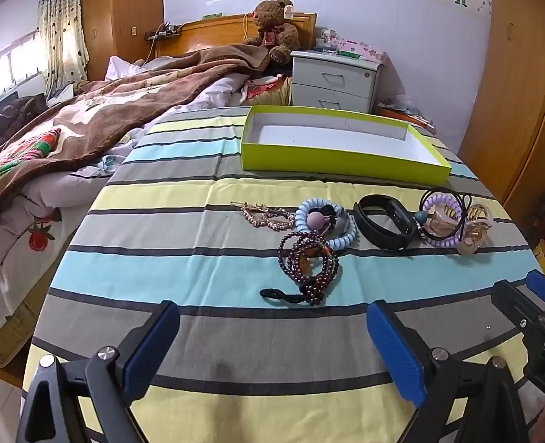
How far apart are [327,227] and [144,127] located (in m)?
0.570

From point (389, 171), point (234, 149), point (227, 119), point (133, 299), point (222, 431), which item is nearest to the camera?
point (222, 431)

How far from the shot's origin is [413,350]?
68 mm

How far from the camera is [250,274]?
17.3 centimetres

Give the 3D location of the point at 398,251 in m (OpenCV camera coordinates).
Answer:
(0.112, 0.025, 0.193)

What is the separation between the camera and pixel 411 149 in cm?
34.9

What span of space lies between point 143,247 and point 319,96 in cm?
108.7

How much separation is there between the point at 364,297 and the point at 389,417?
89 mm

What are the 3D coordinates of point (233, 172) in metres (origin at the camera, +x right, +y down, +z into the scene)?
(-0.044, -0.056, 0.267)

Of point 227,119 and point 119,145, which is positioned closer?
point 227,119

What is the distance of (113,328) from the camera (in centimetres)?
13.1

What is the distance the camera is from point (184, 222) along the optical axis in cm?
21.0

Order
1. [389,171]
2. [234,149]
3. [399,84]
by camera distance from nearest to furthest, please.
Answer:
[389,171] → [234,149] → [399,84]

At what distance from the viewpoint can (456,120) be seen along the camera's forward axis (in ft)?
3.517

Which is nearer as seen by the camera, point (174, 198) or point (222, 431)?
point (222, 431)

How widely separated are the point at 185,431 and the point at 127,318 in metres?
0.088

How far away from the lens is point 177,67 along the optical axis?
1087 millimetres

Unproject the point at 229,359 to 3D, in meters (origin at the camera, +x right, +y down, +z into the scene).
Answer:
(-0.026, 0.082, 0.126)

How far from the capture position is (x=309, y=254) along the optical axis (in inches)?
7.28

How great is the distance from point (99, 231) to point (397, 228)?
0.972 ft

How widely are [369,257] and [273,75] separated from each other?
46.86 inches

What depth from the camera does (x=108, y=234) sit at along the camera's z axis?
7.72 inches

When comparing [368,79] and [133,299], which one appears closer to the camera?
[133,299]
